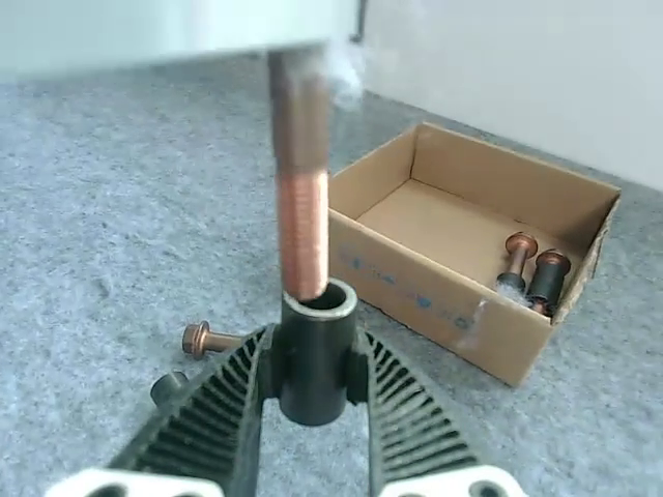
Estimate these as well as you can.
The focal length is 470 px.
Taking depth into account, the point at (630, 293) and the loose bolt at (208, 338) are 0.261m apart.
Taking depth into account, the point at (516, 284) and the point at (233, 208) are 0.208m apart.
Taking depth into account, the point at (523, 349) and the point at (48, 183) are 0.366m apart.
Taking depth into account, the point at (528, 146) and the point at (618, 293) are 0.207m apart.
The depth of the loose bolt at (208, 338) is 0.243m.
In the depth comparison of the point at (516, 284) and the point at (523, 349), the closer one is the point at (523, 349).
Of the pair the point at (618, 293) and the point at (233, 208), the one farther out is the point at (233, 208).
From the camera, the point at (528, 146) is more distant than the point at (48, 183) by 0.090m.
